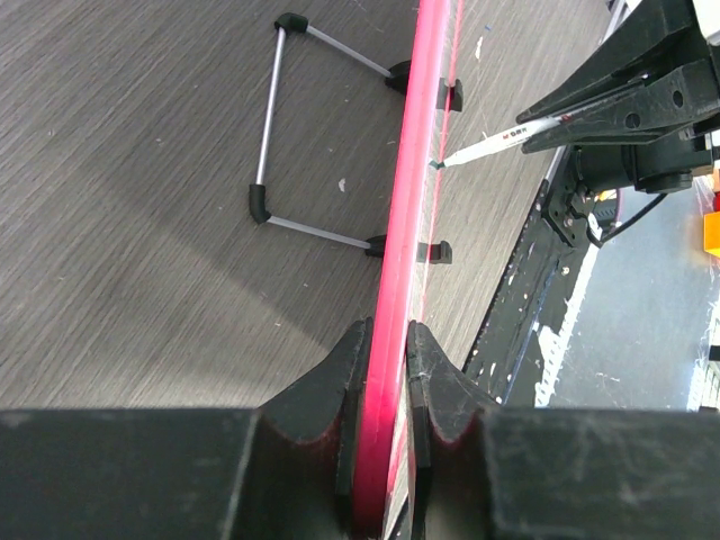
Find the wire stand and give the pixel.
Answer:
(271, 122)

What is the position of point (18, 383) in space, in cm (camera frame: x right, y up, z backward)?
(-17.1, -5.7, -25.4)

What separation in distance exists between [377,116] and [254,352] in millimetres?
212

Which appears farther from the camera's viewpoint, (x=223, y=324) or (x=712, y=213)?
(x=712, y=213)

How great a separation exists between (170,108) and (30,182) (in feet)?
0.288

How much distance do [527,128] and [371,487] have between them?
25.3 cm

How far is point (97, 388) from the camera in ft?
0.896

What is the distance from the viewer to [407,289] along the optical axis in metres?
0.102

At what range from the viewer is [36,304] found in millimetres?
260

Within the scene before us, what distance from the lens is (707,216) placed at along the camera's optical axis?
80.1 cm

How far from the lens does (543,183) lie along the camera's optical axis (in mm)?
529

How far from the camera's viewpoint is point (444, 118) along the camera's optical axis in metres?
0.426

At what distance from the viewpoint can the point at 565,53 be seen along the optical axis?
57.8cm

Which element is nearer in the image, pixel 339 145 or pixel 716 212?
pixel 339 145

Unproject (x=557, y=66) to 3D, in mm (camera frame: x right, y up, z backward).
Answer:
(236, 242, -564)

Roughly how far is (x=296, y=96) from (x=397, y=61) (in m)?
0.112

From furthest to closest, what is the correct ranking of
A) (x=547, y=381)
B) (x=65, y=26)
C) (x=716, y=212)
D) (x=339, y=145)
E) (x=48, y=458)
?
1. (x=716, y=212)
2. (x=547, y=381)
3. (x=339, y=145)
4. (x=65, y=26)
5. (x=48, y=458)

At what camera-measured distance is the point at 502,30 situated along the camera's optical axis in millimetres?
506
